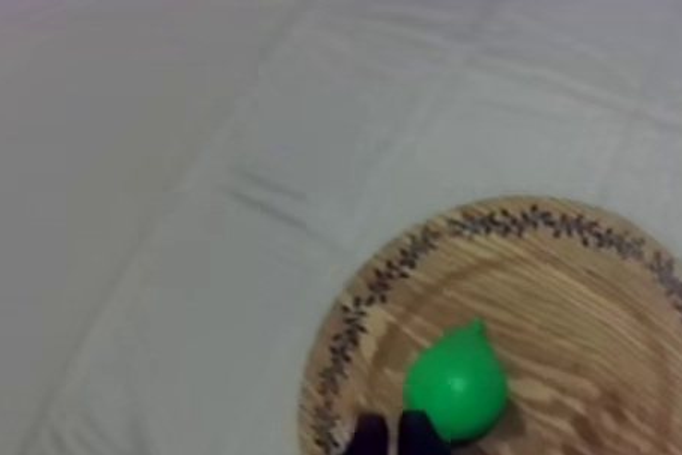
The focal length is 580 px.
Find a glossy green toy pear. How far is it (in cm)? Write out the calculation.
Position in the image: (457, 385)
Edges: (434, 344), (475, 437)
Size in the image = √((475 - 434)² + (437 - 344)²) = 102 px
Real size ≈ 7.2 cm
Distance from the camera = focal length × real size / size in the image = 580 × 7.2 / 102 = 40.9 cm
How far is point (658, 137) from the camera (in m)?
0.452
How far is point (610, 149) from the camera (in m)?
0.462
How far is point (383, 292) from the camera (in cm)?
47.5
